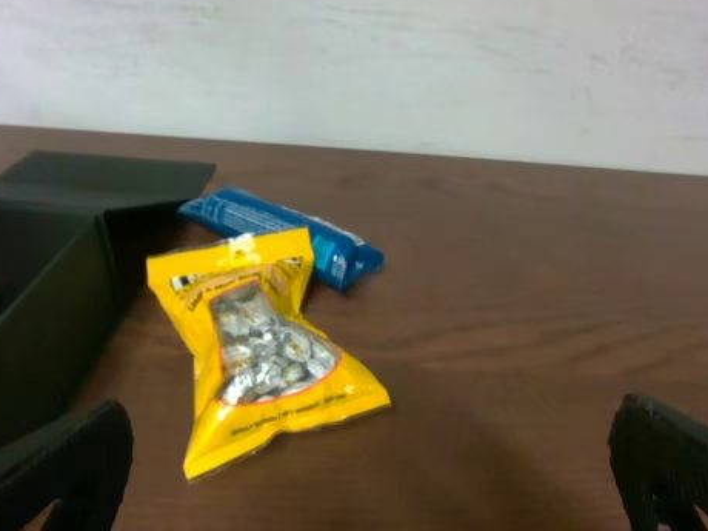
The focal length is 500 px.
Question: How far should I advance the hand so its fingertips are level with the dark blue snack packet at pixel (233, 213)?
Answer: 30.8 centimetres

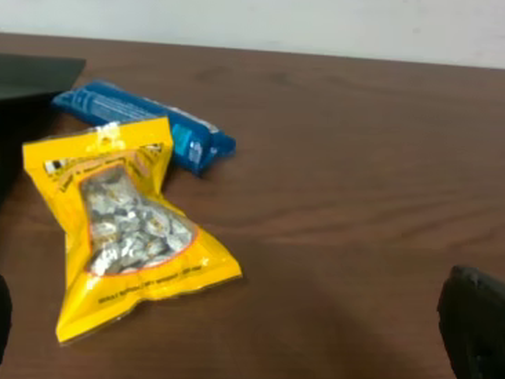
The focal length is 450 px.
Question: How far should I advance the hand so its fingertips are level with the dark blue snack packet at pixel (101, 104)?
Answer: 30.8 centimetres

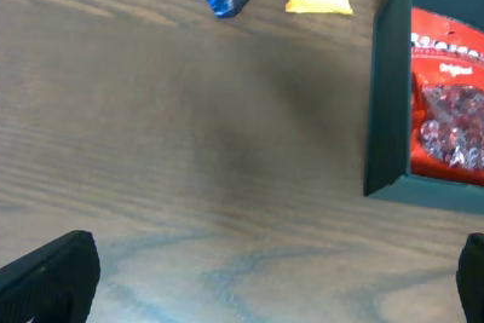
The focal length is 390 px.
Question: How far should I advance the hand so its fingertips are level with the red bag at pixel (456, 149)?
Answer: 19.6 centimetres

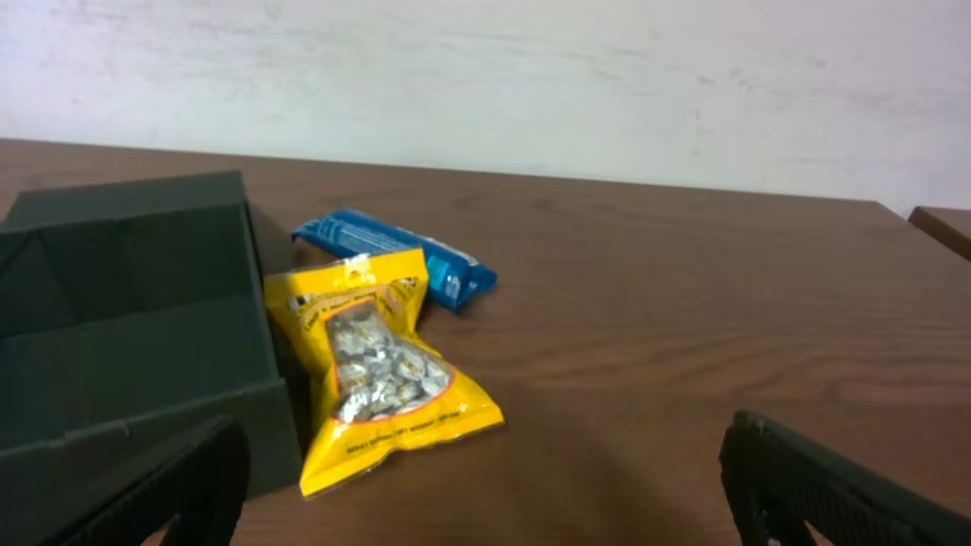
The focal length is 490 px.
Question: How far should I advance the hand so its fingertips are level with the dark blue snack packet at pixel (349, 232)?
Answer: 31.0 centimetres

